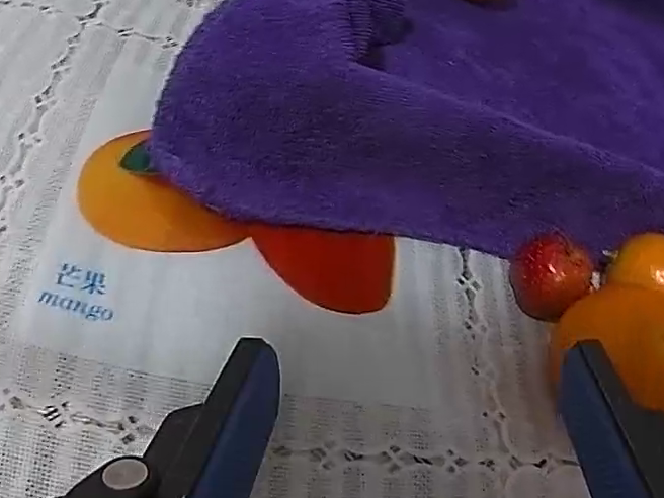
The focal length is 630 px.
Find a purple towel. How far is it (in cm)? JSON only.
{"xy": [348, 96], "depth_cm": 14.6}
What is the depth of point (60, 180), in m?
0.133
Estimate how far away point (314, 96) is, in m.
0.145
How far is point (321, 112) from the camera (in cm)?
14.6
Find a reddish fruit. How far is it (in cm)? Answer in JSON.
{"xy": [551, 269], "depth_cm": 16.4}
